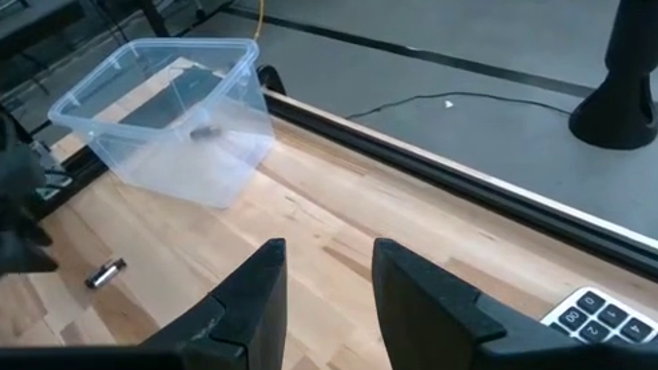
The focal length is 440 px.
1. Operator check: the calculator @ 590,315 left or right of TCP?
Right
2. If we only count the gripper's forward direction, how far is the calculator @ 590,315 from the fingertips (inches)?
7.6 inches
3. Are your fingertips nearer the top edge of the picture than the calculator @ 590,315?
Yes
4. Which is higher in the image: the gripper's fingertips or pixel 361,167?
Pixel 361,167
